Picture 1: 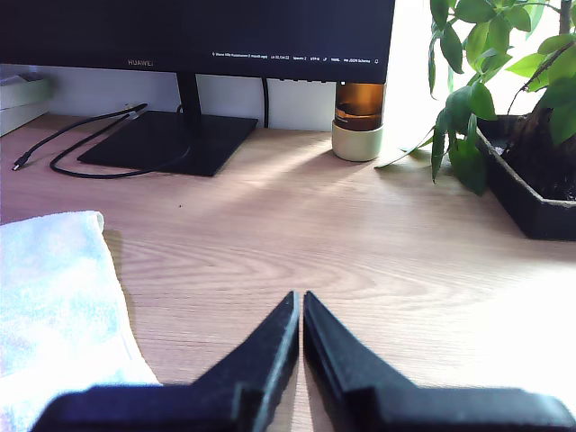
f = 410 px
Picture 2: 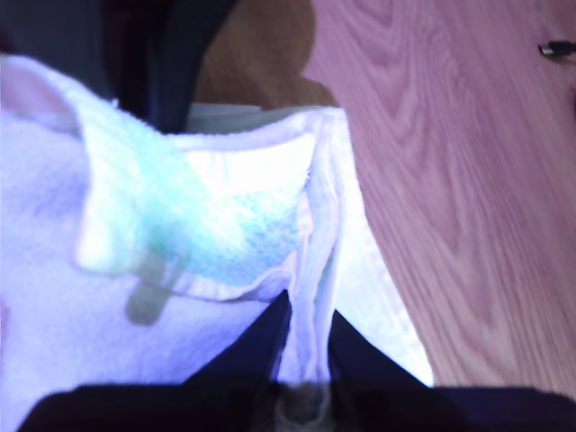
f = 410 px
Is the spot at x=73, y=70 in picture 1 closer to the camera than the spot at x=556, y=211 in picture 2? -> no
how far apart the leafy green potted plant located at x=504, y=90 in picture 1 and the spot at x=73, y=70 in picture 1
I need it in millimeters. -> 615 mm
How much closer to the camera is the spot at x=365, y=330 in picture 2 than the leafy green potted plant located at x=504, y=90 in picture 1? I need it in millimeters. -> 388 mm
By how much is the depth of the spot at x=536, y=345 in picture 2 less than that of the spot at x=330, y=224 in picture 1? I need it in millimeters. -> 199 mm
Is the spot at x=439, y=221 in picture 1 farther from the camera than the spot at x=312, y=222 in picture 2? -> yes
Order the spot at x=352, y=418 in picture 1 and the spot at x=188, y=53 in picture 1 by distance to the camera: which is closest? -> the spot at x=352, y=418 in picture 1
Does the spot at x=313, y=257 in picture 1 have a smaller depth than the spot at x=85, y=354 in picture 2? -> no
